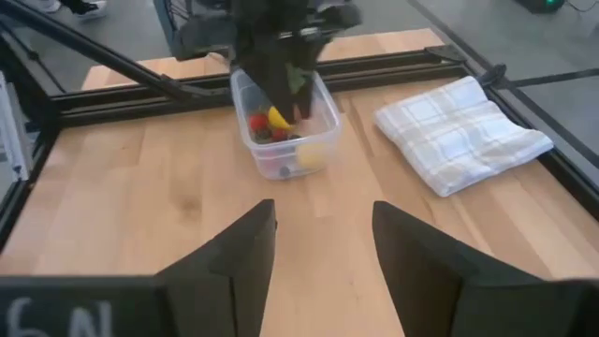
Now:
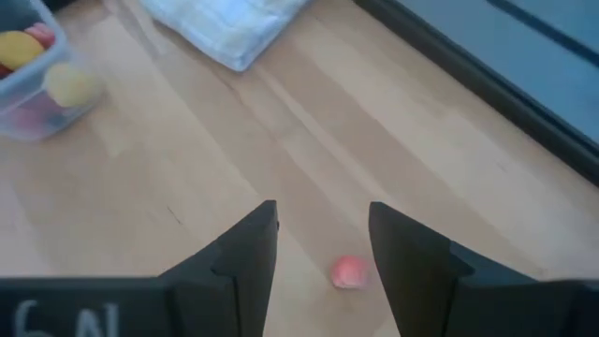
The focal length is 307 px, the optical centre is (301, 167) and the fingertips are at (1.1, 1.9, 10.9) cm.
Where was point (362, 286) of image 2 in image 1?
out of view
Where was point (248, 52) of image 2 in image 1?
[457, 186]
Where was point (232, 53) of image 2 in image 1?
[445, 182]
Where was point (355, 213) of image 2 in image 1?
out of view
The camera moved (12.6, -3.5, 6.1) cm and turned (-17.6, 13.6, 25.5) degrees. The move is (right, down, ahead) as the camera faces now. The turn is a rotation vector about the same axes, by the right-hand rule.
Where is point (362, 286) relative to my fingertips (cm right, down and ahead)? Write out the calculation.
In image 1: out of view, so can't triangulate
Depth ≈ 25.0 cm
Right of the camera = (x − centre x) × depth ÷ focal length = (362 − 301) × 25.0 ÷ 307 = 5.0 cm
Down from the camera = (y − centre y) × depth ÷ focal length = (286 − 167) × 25.0 ÷ 307 = 9.7 cm
Offset = (right, down, depth) − fingertips = (5.0, 9.7, 25.0) − (1.1, 1.9, 10.9) = (3.9, 7.8, 14.1) cm
Between the fingers? no
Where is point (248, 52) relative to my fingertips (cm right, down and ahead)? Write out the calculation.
In image 1: (457, 186)
Lens distortion: small
With the camera's turn undone = (457, 186) rotated by (17.6, -13.6, -25.5) degrees = (354, 43)
Shift in x = 354 − 248 = 106 px
Pixels from centre = 354 − 301 = 53 px
Depth = (focal length × move right − pixels from centre × move ahead) ÷ shift = (307 × 12.6 − 53 × 6.1) ÷ 106 = (3868.2 − 323.3) ÷ 106 = 3544.9 ÷ 106 = 33.4 cm
Right of the camera = (x − centre x) × depth ÷ focal length = (248 − 301) × 33.4 ÷ 307 = -5.8 cm
Down from the camera = (y − centre y) × depth ÷ focal length = (52 − 167) × 33.4 ÷ 307 = -12.5 cm
Offset = (right, down, depth) − fingertips = (-5.8, -12.5, 33.4) − (1.1, 1.9, 10.9) = (-6.9, -14.4, 22.5) cm
Between the fingers? no
